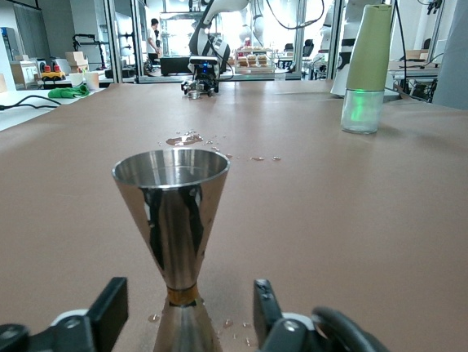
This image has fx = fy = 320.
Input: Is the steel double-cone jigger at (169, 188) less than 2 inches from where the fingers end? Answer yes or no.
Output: no
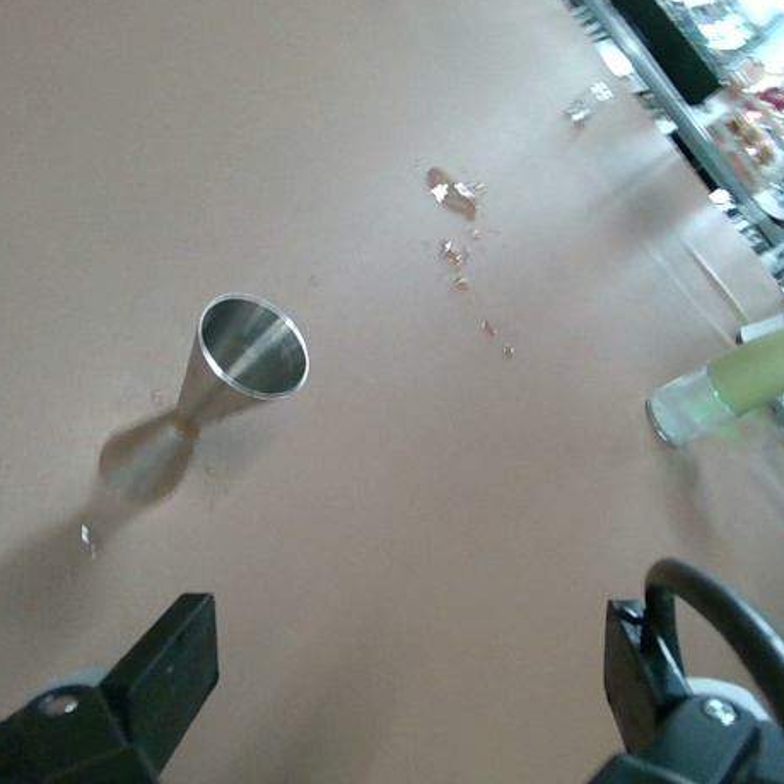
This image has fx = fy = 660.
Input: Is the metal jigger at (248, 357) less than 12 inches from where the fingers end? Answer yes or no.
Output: yes
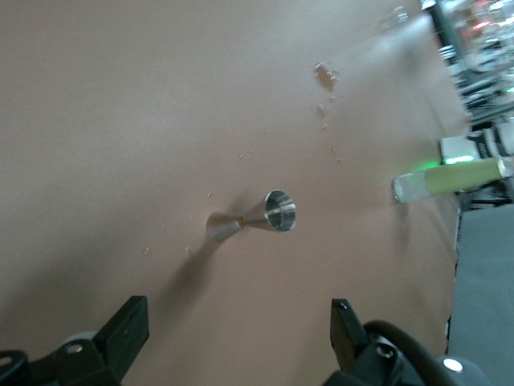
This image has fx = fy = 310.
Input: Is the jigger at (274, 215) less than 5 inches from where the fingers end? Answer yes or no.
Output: no
